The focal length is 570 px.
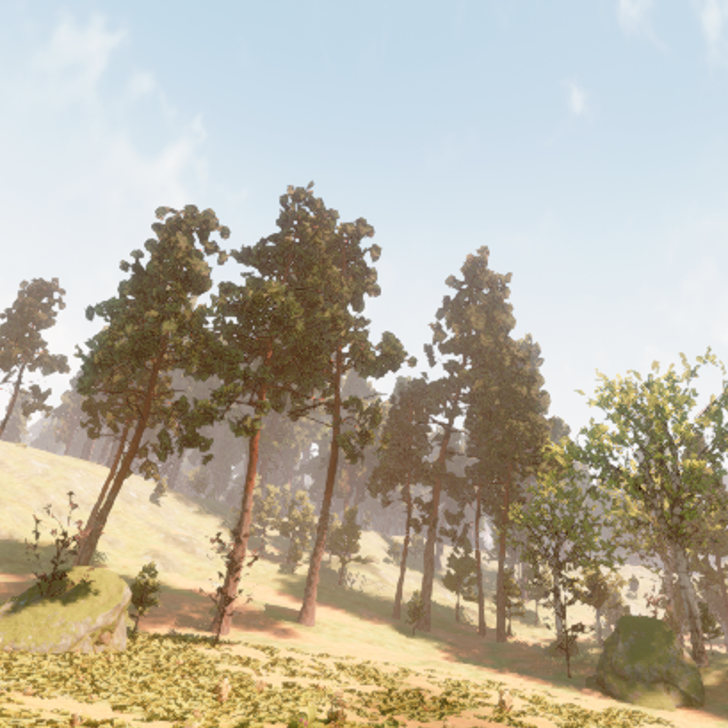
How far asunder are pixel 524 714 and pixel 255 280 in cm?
3535

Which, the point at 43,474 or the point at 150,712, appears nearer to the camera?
the point at 150,712

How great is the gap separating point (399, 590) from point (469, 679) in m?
27.9

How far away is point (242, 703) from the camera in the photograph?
21779 millimetres

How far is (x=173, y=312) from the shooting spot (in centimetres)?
4079

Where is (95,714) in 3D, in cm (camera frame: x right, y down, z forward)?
(-765, 985, 1771)

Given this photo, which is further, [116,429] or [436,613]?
[436,613]

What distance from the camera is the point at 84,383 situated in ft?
136

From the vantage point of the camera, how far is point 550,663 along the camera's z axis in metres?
48.6

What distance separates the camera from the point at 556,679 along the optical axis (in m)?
43.7

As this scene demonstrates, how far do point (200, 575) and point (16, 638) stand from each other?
37.6 metres

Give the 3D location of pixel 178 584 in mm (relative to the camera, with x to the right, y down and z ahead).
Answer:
(-17112, 20041, 55994)

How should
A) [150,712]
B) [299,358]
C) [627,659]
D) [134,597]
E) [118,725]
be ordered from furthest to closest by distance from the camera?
[299,358] > [627,659] > [134,597] > [150,712] > [118,725]

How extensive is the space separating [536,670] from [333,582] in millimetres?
28860

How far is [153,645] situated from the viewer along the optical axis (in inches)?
1199

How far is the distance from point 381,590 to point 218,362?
4222cm

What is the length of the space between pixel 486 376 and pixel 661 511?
2442 centimetres

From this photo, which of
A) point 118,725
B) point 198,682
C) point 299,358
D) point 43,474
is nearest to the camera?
point 118,725

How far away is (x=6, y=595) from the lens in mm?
40600

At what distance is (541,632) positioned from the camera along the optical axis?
70.4 meters

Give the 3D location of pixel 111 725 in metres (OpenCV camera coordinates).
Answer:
(-5.38, 7.60, 13.28)

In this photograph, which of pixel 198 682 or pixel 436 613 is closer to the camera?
pixel 198 682

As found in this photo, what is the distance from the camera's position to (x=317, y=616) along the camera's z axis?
51227 mm
